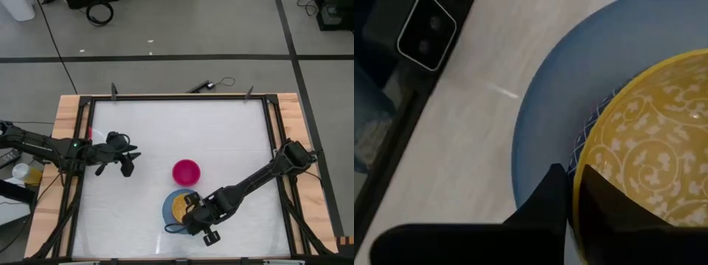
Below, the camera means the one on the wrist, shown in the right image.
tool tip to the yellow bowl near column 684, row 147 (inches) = 3.0
